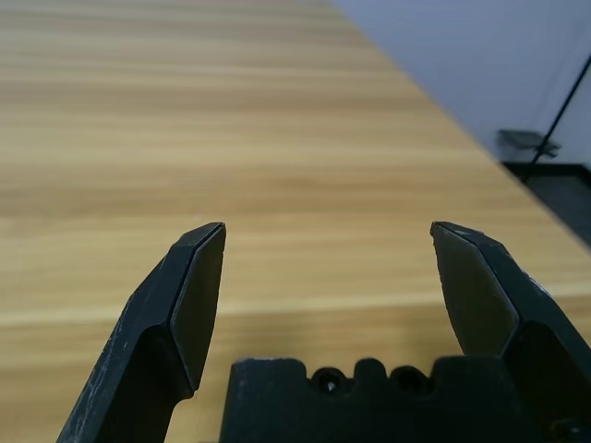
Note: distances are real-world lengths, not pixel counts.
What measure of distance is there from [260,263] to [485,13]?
144.3 cm

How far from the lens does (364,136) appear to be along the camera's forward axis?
0.328 m

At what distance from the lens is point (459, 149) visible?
0.323 metres

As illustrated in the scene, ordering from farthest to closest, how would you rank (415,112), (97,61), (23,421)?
(97,61) → (415,112) → (23,421)

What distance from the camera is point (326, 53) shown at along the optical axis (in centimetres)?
52.3

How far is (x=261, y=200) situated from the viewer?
24.6cm

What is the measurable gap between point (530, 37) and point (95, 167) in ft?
5.215

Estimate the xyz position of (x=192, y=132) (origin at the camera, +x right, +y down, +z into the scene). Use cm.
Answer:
(-8.4, -7.5, 31.0)

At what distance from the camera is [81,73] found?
402 mm

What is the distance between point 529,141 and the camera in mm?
1585

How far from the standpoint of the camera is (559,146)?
64.19 inches

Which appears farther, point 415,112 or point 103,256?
point 415,112

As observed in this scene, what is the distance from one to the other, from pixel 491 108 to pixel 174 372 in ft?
5.541

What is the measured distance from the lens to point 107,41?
0.507 m

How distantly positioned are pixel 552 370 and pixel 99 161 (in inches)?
11.10

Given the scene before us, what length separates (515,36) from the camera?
1302 millimetres

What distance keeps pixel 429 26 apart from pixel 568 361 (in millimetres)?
1420

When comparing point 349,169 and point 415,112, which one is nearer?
point 349,169

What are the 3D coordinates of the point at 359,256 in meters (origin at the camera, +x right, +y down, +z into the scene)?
(0.041, 0.021, 0.217)

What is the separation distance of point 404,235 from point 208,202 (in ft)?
0.423

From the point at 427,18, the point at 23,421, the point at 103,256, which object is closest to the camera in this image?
the point at 23,421

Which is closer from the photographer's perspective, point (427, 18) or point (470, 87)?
point (427, 18)

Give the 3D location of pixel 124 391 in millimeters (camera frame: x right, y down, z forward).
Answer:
(-31, 32, 67)
